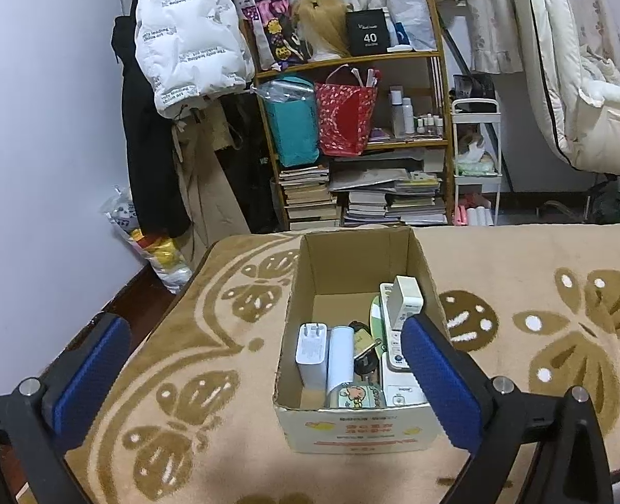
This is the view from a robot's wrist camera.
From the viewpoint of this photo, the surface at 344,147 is 107.8 centimeters away.
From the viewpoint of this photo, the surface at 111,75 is 99.4 centimeters away.
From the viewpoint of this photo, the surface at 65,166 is 87.1 centimeters away.
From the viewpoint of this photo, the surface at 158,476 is 25.7 centimeters away.
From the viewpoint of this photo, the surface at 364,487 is 24.2 centimeters away.
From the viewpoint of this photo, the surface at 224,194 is 118.0 centimeters away.
